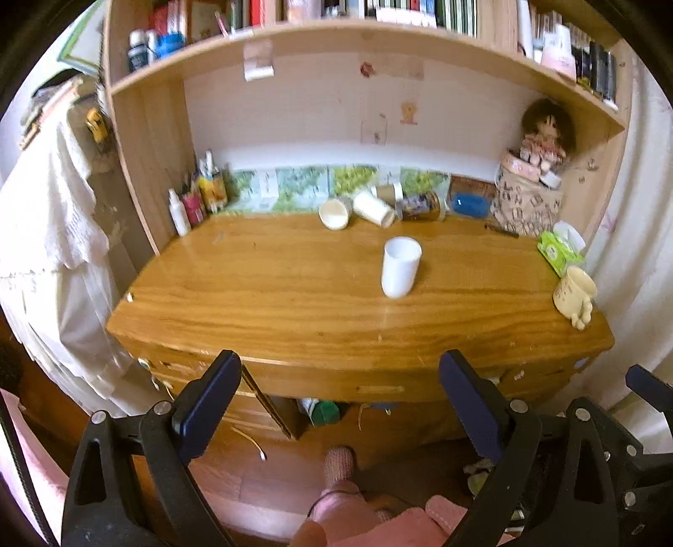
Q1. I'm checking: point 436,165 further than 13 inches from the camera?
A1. yes

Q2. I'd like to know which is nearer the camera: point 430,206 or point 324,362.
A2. point 324,362

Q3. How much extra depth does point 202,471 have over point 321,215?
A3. approx. 5.1 inches

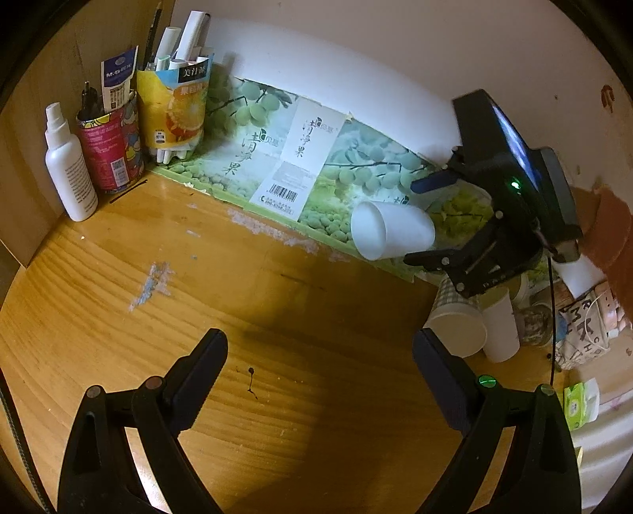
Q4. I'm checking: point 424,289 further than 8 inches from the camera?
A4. yes

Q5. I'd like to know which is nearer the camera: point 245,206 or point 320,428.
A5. point 320,428

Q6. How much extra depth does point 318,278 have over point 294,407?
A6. approx. 2.7 inches

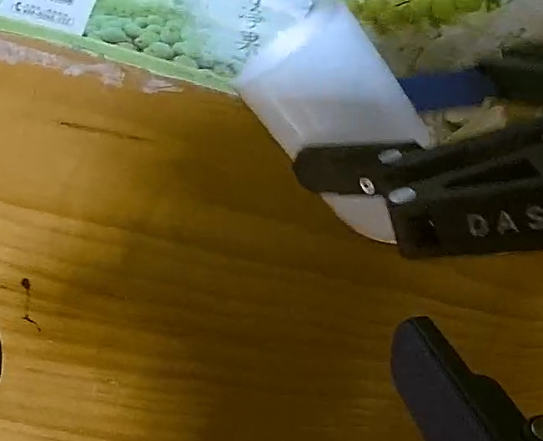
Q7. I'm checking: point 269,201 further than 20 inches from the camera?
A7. no

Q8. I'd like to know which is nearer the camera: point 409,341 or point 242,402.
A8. point 409,341

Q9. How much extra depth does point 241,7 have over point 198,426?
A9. approx. 5.5 inches

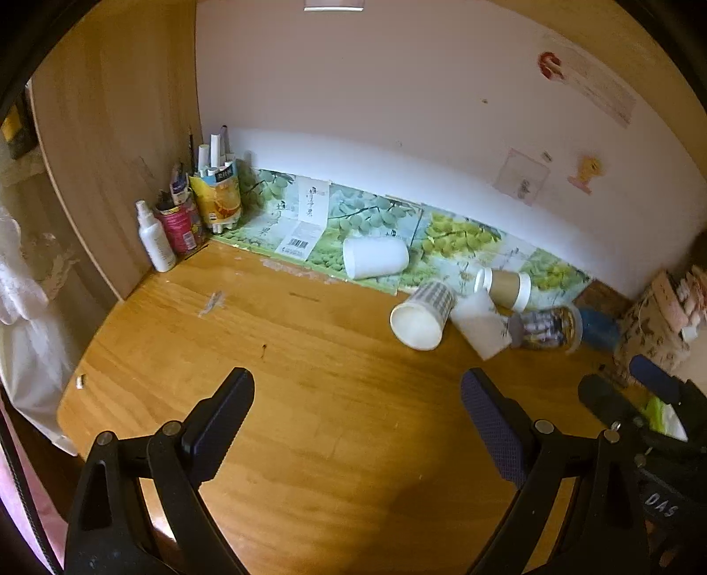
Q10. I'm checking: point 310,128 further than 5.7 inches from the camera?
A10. yes

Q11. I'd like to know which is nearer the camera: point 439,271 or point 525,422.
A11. point 525,422

